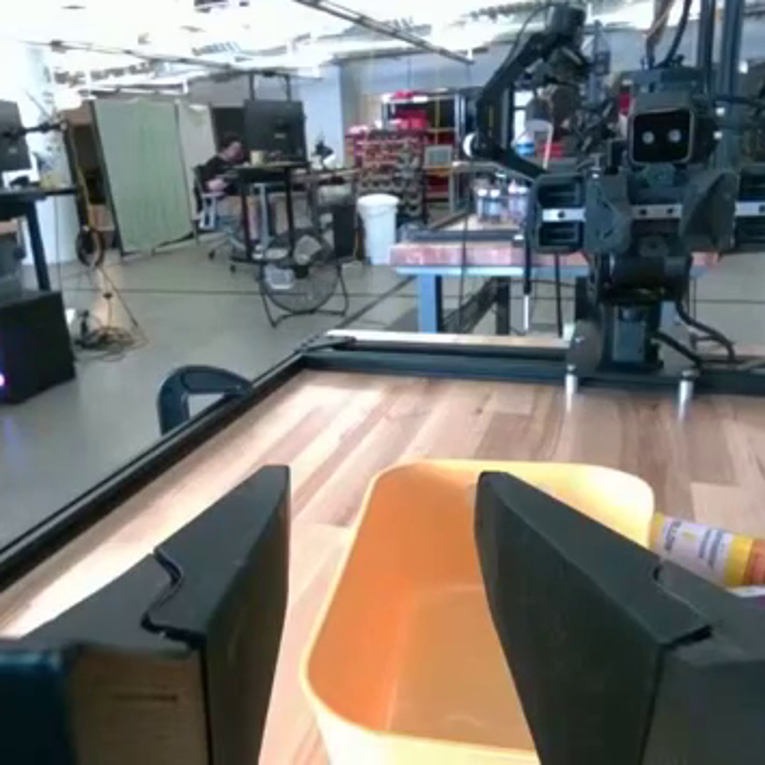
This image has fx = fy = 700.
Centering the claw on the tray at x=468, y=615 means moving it 7 cm to the right and 20 cm down.
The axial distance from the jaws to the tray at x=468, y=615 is 23 cm.
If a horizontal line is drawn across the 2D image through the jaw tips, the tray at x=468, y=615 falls below it.
